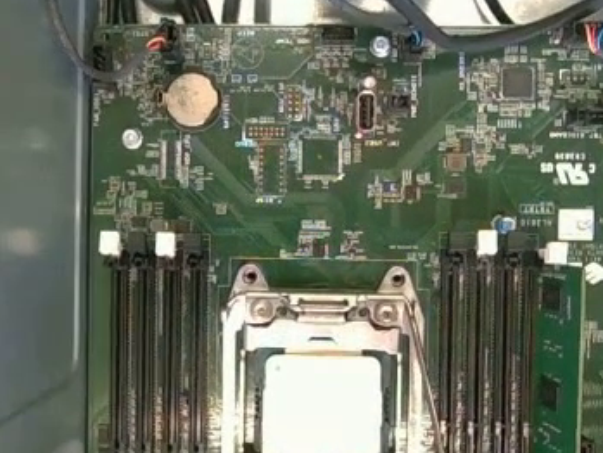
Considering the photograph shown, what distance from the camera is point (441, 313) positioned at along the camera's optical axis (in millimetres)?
256

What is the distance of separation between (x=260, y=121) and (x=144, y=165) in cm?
4.7

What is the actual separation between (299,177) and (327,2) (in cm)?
7.3

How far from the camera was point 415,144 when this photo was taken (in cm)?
26.0

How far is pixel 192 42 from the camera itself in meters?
0.262

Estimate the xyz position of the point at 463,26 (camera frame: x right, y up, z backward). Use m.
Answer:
(0.061, 0.075, -0.260)

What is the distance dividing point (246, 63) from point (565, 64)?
0.120m

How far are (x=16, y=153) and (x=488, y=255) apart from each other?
16.0cm

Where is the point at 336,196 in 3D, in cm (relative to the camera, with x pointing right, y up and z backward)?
(1.3, 1.1, -26.0)

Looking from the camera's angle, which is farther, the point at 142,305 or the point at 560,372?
the point at 142,305

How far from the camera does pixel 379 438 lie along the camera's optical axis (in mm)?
252

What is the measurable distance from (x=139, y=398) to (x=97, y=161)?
0.092 meters

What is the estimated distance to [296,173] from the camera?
0.260 meters

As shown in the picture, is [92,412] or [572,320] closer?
[572,320]

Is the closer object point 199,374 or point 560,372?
point 560,372

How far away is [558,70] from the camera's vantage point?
0.259 m

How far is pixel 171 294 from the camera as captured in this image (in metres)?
0.259

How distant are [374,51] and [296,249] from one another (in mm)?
80

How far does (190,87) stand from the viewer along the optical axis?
25.6 cm

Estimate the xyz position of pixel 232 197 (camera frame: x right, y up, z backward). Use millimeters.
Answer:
(-26, 11, -261)

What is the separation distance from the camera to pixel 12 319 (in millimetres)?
203
